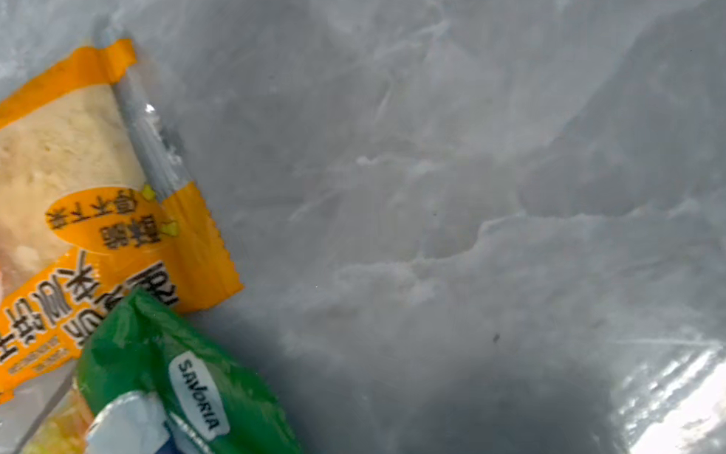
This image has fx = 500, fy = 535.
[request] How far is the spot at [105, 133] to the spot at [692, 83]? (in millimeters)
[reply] 131mm
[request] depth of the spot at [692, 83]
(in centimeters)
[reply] 11.3cm
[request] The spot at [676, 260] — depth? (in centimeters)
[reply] 11.2cm
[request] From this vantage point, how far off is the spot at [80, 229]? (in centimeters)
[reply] 11.4cm
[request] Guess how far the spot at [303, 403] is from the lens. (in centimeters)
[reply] 12.4cm
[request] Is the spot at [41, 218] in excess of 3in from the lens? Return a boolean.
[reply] true
